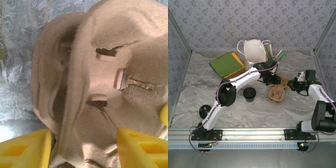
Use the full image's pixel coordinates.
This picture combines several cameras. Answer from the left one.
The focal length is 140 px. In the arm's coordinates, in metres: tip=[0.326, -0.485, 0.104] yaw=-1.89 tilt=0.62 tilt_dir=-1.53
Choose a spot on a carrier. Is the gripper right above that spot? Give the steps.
Carrier: at (114, 70)
Where the gripper would land: (44, 101)
Offset right in the image ≈ 0.056 m
Offset up in the image ≈ 0.037 m
Image right, in the arm's axes = (cos(yaw), sin(yaw)) = (cos(-1.89), sin(-1.89)) = (-0.314, -0.949)
Image up, in the arm's axes = (-sin(yaw), cos(yaw)) = (0.949, -0.314)
Move = offset right × image right + offset up × image up = 0.056 × (-0.314, -0.949) + 0.037 × (0.949, -0.314) = (0.018, -0.065) m
Goal = tip + move = (0.326, -0.485) + (0.018, -0.065) = (0.344, -0.550) m
Distance to move = √(0.018² + (-0.065)²) = 0.067 m
Lined up (within 0.02 m)? 0.067 ≥ 0.02, so no
